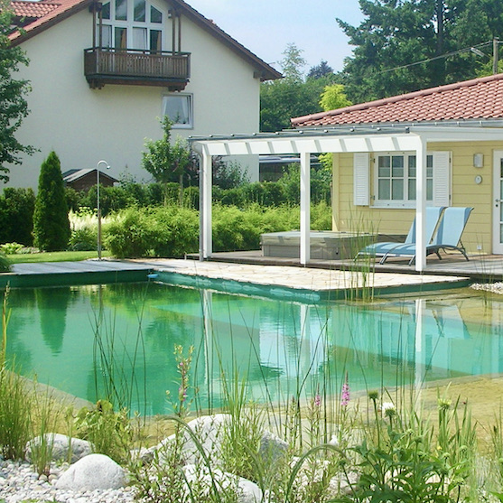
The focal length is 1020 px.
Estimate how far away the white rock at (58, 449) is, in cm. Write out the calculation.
Endpoints: (28, 442), (91, 453)
Physical span ~ 27.8 cm
Span in the image = sqrt((91 - 28)**2 + (453 - 442)**2) = 64 px
Distance = focal length * physical span / span in the image = 1020 * 27.8 / 64 = 443.1 cm
